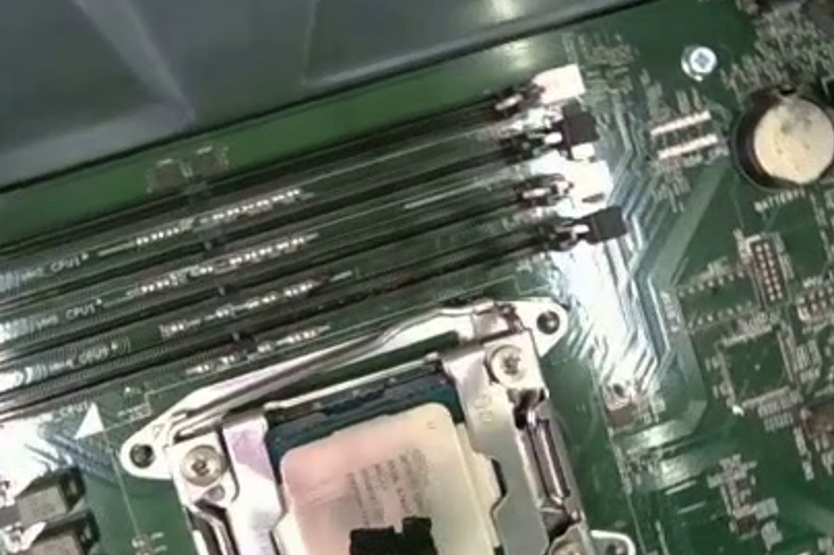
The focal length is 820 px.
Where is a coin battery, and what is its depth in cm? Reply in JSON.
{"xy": [785, 137], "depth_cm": 18.4}
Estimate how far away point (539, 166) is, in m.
0.179
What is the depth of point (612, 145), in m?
0.187
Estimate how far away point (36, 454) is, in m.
0.175
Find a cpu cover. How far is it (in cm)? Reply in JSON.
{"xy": [230, 467], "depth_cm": 17.5}
